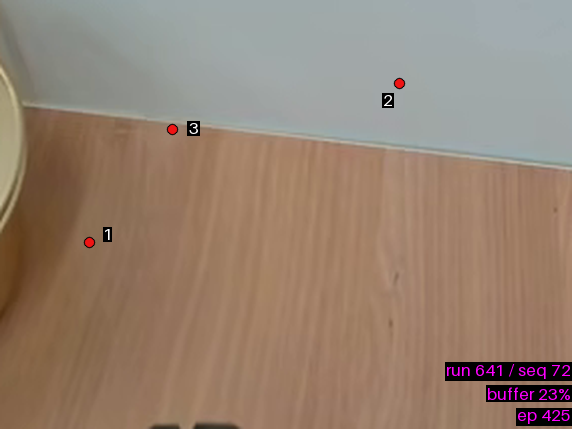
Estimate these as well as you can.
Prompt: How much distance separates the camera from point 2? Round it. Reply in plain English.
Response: The depth is 35 centimetres.

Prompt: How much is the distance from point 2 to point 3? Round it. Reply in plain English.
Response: approx 12 centimetres

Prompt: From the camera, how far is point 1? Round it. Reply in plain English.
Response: I'd say 35 centimetres.

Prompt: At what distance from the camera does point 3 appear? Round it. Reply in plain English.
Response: The depth is 39 centimetres.

